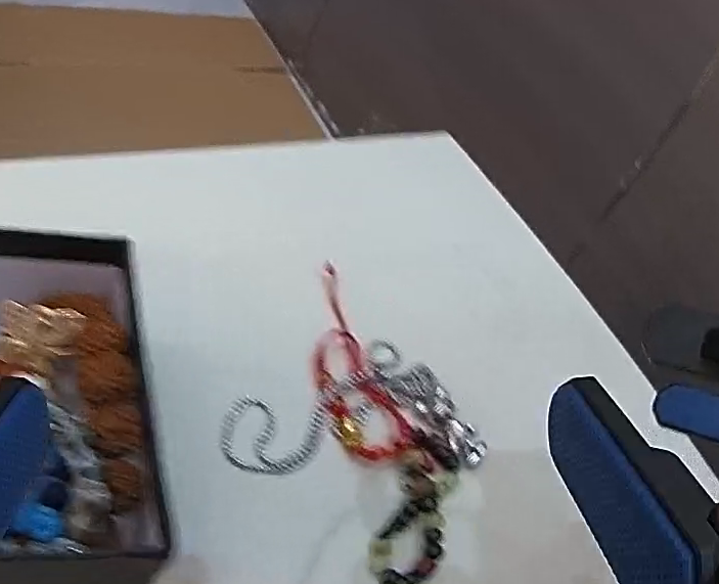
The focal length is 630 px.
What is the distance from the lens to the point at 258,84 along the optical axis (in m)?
1.19

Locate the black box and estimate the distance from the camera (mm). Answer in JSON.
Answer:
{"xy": [145, 400], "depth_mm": 173}

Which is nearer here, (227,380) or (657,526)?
(657,526)

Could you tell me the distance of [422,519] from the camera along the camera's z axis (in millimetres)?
250

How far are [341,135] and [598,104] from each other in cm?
55.2

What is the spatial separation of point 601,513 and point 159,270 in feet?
0.75

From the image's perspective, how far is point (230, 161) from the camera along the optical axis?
342mm

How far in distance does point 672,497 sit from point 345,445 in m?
0.19

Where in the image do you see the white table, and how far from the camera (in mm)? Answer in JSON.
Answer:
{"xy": [106, 195], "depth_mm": 288}

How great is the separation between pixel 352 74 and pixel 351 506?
0.98 metres

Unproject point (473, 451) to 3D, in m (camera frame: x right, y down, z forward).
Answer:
(0.052, 0.074, 0.280)

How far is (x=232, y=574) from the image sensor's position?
205 mm

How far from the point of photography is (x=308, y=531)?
0.746ft

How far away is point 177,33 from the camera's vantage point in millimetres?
1200

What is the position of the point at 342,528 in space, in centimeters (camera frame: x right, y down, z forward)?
(-0.5, 9.2, 23.4)

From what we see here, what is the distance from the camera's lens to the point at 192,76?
1118 mm

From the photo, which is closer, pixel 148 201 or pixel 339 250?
pixel 148 201

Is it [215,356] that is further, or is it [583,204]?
[583,204]

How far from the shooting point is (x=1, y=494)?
0.08 m
